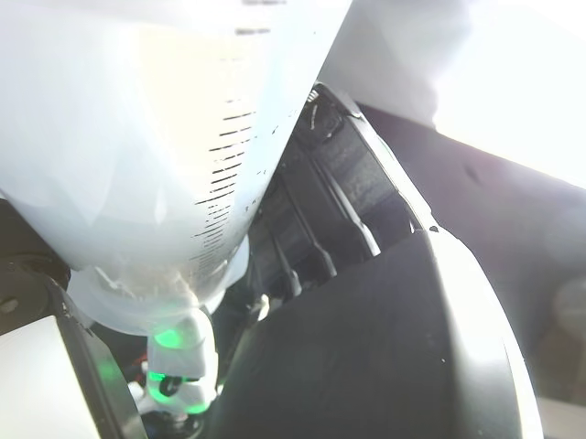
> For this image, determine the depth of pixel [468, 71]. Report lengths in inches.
roughly 14.4 in
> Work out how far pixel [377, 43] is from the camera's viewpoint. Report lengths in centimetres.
roughly 37.4 cm
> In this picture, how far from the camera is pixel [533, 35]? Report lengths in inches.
roughly 12.5 in
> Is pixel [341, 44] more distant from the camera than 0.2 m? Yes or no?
yes
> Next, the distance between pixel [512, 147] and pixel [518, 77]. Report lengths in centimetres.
roughly 10.2 cm
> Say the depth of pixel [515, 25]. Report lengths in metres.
roughly 0.317 m
